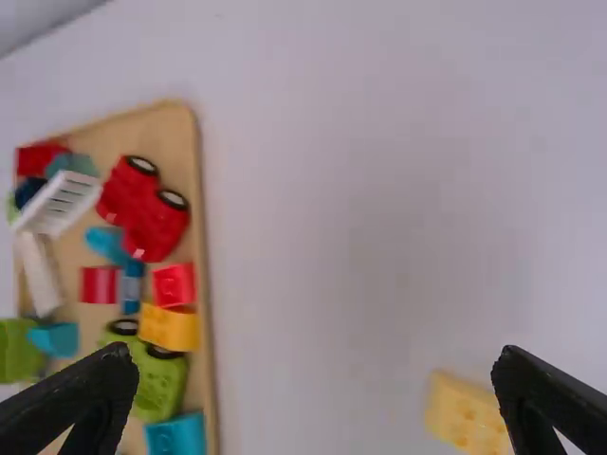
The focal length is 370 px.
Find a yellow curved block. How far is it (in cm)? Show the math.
Location: (172, 329)
Edges: (167, 349), (172, 308)
Span in pixels = sqrt((172 - 167)^2 + (349 - 308)^2) = 41 px
Real span ≈ 3.3 cm
Distance from the camera = focal length * real span / span in pixels = 370 * 3.3 / 41 = 29.8 cm
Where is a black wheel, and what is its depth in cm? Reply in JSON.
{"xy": [155, 351], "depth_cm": 31.1}
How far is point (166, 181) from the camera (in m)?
0.33
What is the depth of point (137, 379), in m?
0.10
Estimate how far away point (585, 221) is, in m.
0.20
